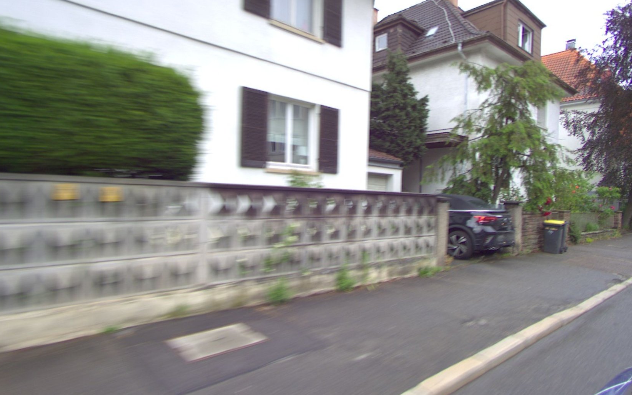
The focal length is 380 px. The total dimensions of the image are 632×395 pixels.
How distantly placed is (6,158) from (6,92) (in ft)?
1.69

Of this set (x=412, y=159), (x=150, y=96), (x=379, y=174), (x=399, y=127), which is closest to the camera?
(x=150, y=96)

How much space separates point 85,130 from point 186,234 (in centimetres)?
140

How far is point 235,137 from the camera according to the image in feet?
26.1

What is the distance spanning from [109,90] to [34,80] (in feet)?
1.93

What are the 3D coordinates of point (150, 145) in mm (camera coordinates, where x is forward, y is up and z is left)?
(3803, 506, 1673)

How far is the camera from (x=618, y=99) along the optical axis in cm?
2309

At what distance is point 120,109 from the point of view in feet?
11.8

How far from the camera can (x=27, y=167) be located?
10.5ft

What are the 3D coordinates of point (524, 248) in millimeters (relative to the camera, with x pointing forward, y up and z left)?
(10610, -1342, -5668)

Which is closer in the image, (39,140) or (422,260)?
(39,140)

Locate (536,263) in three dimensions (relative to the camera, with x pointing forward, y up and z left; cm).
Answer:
(909, -148, -511)

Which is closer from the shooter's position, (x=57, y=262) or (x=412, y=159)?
(x=57, y=262)

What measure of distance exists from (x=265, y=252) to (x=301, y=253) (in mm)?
593

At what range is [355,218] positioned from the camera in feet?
19.8

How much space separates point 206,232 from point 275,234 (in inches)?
38.7

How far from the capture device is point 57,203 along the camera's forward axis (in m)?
3.40

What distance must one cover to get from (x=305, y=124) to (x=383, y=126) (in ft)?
16.3

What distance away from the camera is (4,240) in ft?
10.1

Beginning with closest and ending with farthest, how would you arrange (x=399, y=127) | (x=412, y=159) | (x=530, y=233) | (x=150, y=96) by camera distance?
(x=150, y=96) < (x=530, y=233) < (x=399, y=127) < (x=412, y=159)

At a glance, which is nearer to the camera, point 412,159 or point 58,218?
point 58,218

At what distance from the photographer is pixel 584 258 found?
1020 centimetres

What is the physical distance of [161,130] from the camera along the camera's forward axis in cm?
390
